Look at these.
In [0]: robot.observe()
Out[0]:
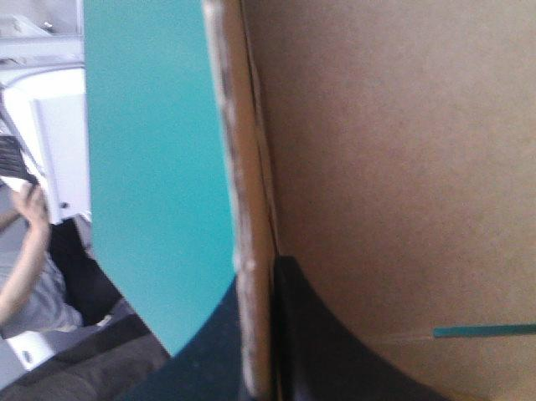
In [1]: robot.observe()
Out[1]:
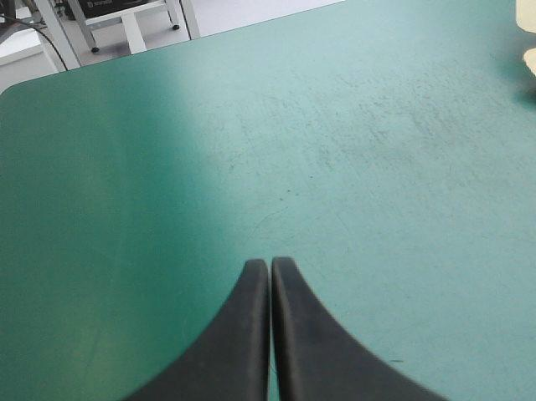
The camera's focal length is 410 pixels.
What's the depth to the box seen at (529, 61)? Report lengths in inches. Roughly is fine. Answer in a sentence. The camera sees the box seen at (529, 61) at a depth of 19 in.
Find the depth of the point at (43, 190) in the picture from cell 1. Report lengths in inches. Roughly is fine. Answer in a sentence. The camera sees the point at (43, 190) in the picture from cell 1 at a depth of 19 in.
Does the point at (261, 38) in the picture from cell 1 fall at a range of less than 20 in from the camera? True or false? false
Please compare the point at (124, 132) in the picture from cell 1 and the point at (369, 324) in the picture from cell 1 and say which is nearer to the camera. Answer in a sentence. Comparing the point at (124, 132) in the picture from cell 1 and the point at (369, 324) in the picture from cell 1, the smaller distance from the camera belongs to the point at (369, 324) in the picture from cell 1.
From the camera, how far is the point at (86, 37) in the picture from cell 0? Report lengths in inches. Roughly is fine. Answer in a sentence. The point at (86, 37) in the picture from cell 0 sits 17 in from the camera.
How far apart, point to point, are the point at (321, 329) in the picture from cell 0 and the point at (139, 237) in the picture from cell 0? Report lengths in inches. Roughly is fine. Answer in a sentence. In the real scene, the point at (321, 329) in the picture from cell 0 and the point at (139, 237) in the picture from cell 0 are separated by 17 in, point to point.
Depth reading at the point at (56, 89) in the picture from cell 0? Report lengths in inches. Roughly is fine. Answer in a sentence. The point at (56, 89) in the picture from cell 0 lies at roughly 52 in from the camera.
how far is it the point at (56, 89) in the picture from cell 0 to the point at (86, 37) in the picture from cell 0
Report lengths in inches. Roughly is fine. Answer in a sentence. A straight line from the point at (56, 89) in the picture from cell 0 to the point at (86, 37) in the picture from cell 0 would be 39 in long.
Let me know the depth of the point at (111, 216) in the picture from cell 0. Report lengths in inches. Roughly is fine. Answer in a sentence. The estimated depth of the point at (111, 216) in the picture from cell 0 from the camera is 21 in.
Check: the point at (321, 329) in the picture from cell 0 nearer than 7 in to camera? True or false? true
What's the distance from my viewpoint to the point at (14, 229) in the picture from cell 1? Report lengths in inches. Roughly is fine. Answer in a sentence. Measured from the camera, the point at (14, 229) in the picture from cell 1 is 17 in away.
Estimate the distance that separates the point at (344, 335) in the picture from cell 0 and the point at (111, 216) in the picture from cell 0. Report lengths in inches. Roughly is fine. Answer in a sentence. Measured point to point, the point at (344, 335) in the picture from cell 0 and the point at (111, 216) in the picture from cell 0 are 20 in apart.
